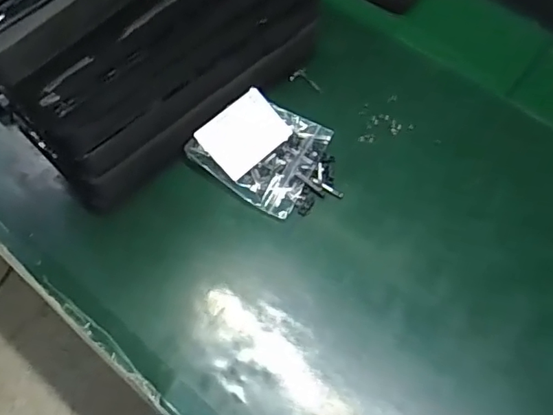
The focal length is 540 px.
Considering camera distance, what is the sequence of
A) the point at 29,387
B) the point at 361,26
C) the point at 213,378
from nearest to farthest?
1. the point at 213,378
2. the point at 361,26
3. the point at 29,387

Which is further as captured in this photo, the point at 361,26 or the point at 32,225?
the point at 361,26

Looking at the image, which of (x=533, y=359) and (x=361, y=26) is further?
(x=361, y=26)

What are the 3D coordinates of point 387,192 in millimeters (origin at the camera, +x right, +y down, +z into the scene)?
(92, -12, 447)

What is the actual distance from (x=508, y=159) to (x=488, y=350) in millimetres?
167

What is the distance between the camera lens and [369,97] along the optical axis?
498mm

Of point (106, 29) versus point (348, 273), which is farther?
point (348, 273)

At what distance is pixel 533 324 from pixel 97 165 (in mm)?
339

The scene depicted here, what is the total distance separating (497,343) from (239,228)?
211 millimetres

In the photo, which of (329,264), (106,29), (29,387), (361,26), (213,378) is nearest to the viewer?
(106,29)

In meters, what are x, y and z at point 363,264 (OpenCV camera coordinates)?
(0.068, 0.045, 0.420)

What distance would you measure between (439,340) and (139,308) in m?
0.225

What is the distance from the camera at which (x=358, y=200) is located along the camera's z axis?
0.445 meters

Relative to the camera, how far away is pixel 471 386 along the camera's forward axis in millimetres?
377

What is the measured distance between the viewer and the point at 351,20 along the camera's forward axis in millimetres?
542

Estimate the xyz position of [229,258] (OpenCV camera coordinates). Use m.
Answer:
(-0.038, 0.041, 0.428)

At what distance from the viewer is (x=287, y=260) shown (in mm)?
425

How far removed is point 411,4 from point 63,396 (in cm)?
96.5

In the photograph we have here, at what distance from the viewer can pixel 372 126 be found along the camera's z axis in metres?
0.478

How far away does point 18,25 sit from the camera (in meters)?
0.256

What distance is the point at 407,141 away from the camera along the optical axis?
0.467 m

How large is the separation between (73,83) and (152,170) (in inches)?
4.79

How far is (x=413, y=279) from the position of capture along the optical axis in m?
0.414
